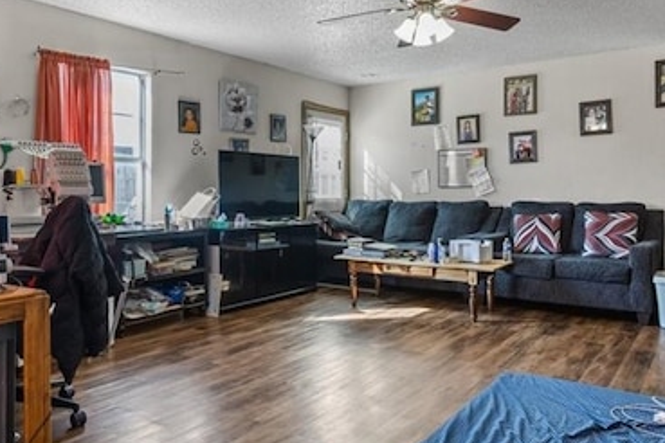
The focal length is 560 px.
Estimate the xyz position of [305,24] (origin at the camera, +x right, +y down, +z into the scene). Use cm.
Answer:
(-21, -158, 439)

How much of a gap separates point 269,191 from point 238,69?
4.20 ft

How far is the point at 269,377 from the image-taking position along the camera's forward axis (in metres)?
3.30

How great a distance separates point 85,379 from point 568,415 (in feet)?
8.42

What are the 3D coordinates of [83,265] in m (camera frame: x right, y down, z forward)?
(-1.02, 0.18, 2.34)

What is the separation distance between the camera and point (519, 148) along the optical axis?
5930 millimetres

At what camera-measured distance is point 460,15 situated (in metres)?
3.32

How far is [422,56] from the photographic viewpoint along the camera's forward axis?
5.47 m

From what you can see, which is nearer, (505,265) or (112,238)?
(112,238)

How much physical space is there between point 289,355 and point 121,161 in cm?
229

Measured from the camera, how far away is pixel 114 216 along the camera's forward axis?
435 cm

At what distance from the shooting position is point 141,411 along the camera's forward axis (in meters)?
2.83

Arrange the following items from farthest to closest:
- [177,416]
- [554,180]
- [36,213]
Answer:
[554,180]
[36,213]
[177,416]

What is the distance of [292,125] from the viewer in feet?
21.0

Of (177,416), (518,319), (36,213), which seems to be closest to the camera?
(177,416)

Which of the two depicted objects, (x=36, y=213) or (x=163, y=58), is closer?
(x=36, y=213)

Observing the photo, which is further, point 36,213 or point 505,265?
point 505,265

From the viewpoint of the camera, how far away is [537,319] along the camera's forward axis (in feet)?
15.4

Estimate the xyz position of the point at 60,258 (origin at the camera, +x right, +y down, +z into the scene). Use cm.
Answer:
(-112, 15, 235)

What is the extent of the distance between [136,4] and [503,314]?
3.84 meters

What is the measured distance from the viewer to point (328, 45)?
16.6 ft

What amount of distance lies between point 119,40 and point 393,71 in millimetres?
2942

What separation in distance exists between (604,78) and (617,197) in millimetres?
1175
